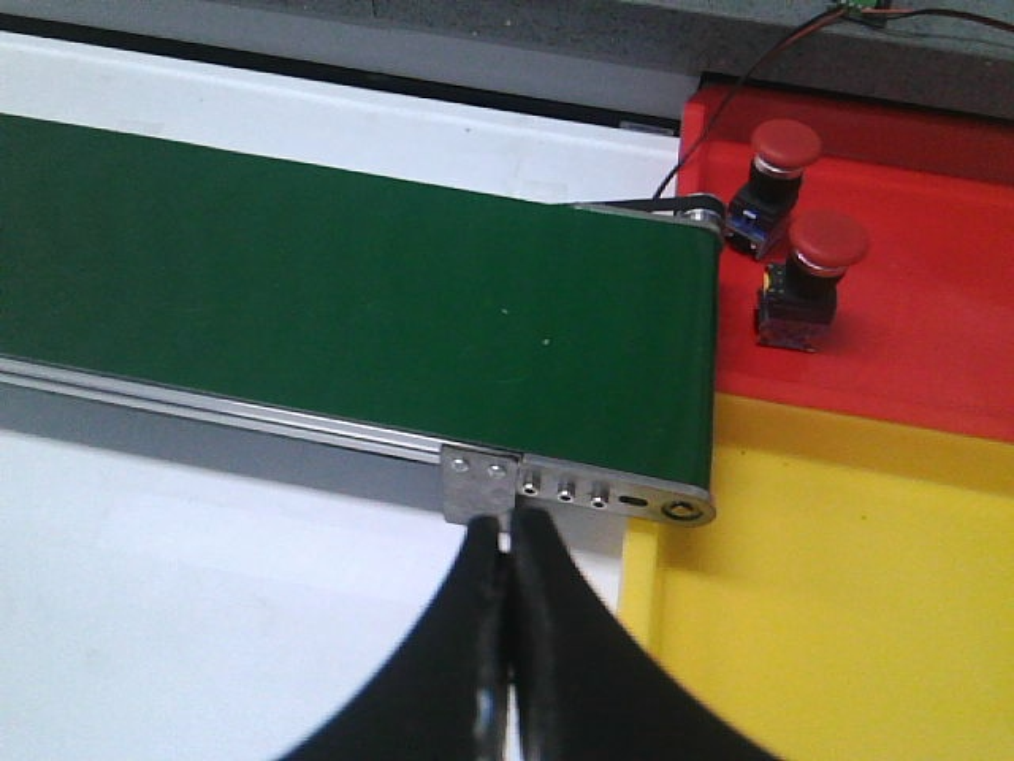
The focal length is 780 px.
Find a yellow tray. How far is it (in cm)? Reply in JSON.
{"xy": [835, 614], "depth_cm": 35.3}
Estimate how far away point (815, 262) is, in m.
0.385
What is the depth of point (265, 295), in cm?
36.2
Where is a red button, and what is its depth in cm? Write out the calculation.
Location: (786, 143)
Opposite edges: (752, 132), (818, 154)
Apparent size = √((818 − 752)² + (154 − 132)²) = 70 px
Real size ≈ 3.7 cm
Distance from the camera = focal length × real size ÷ apparent size = 780 × 3.7 ÷ 70 = 41.2 cm
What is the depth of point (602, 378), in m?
0.342
